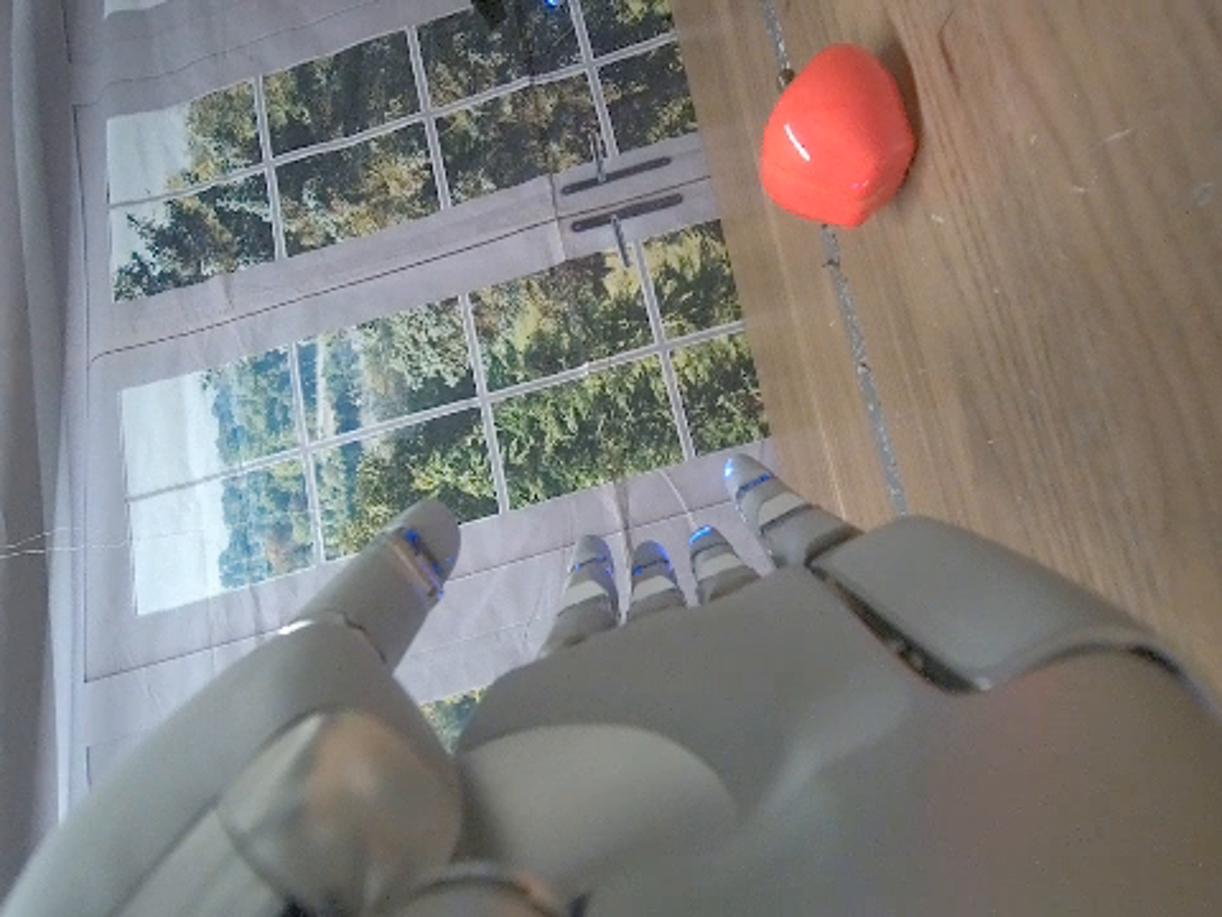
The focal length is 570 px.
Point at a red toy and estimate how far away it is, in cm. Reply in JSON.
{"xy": [836, 149], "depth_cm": 22.0}
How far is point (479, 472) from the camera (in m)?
0.591
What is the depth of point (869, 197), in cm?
22.8
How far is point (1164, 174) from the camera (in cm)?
13.2
